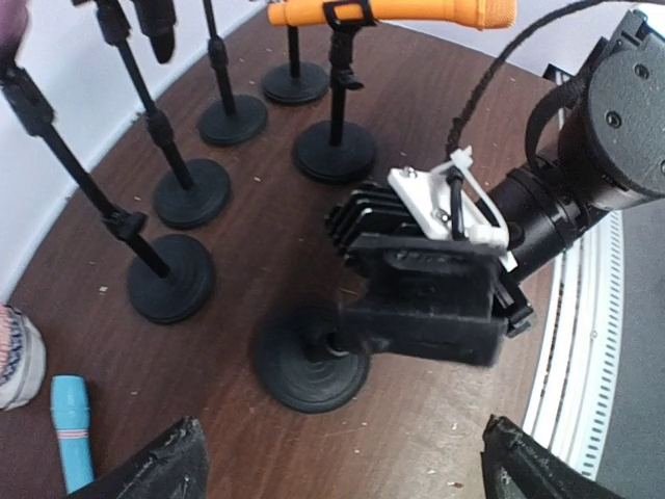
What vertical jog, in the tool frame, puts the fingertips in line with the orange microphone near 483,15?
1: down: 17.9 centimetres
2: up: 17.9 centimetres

2: up: 17.9 centimetres

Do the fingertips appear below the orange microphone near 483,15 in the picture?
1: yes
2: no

1: yes

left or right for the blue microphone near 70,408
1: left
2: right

1: left

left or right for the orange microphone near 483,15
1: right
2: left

1: right

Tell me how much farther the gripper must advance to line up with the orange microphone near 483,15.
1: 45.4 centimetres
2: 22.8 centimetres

2: 22.8 centimetres

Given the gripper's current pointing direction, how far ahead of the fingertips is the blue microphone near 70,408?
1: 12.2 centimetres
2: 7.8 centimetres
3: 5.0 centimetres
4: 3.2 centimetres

1: 12.2 centimetres

